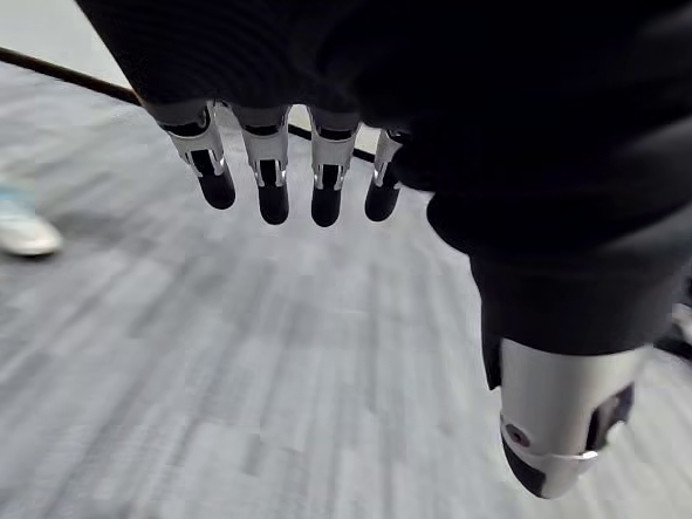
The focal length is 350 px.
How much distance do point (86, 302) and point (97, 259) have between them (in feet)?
0.475

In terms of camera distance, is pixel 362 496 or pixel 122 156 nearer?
pixel 362 496

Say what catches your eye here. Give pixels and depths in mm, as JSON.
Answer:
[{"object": "striped floor", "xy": [254, 386], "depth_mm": 665}]

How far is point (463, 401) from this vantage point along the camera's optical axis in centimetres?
78.4

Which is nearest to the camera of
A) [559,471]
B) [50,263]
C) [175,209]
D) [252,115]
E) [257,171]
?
[559,471]

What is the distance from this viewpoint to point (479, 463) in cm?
67.7

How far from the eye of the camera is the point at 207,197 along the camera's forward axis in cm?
16.7

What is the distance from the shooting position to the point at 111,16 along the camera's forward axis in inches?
2.67

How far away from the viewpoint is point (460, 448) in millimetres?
691

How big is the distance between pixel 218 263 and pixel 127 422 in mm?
438

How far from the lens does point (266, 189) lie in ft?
0.581

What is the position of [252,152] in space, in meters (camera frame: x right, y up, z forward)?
(-0.042, 0.047, 0.157)

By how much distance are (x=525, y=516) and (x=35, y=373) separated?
87.0cm

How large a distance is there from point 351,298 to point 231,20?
35.13 inches

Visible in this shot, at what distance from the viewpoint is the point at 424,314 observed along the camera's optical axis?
0.971 meters

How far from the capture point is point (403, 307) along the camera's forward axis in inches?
38.12

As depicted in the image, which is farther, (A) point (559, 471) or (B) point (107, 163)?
(B) point (107, 163)

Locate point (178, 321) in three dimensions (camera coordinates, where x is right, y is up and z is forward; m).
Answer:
(-0.350, -0.129, 0.731)
